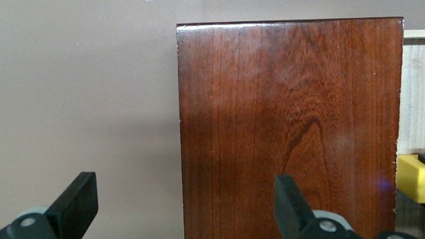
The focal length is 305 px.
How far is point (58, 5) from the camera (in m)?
0.557
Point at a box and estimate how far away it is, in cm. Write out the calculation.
Position in the image: (286, 127)
Edge pixels: (181, 147), (396, 140)
Apparent size = sqrt((396 - 181)**2 + (147 - 140)**2) = 215 px
Actual size ~ 25.3 cm
Distance from the camera = focal length * actual size / apparent size = 305 * 25.3 / 215 = 35.9 cm
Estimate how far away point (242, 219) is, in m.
0.371
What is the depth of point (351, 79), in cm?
34.7
